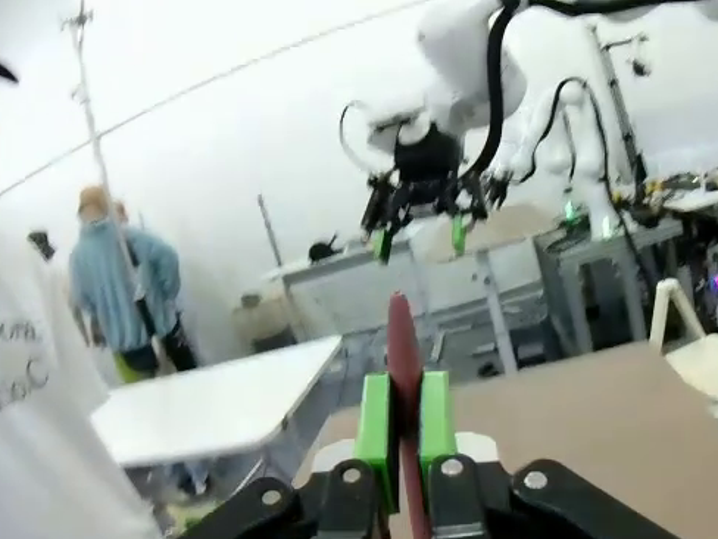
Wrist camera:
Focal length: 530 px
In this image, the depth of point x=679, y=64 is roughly 3.3 m.
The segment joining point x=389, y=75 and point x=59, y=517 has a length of 3.9 m.
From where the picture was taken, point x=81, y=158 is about 4.4 m away.
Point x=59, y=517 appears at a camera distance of 0.5 m.
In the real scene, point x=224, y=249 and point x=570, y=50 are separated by 3.2 m, point to point.
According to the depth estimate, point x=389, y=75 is 4.0 m from the camera.
